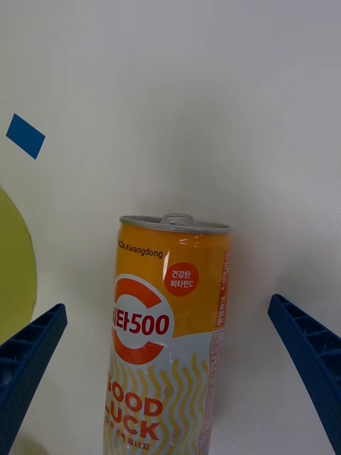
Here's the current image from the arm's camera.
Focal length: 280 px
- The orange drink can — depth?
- approx. 0.106 m
